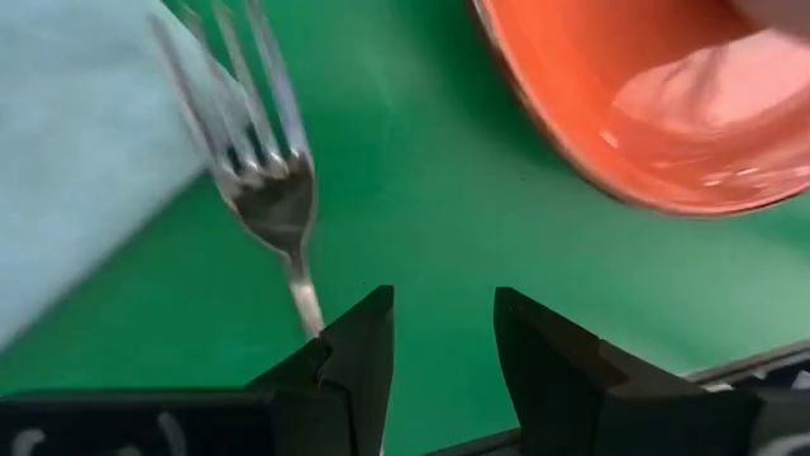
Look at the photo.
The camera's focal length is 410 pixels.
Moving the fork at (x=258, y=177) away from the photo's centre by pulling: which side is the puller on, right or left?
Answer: left
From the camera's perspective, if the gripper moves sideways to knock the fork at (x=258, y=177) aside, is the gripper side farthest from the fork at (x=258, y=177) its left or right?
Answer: right
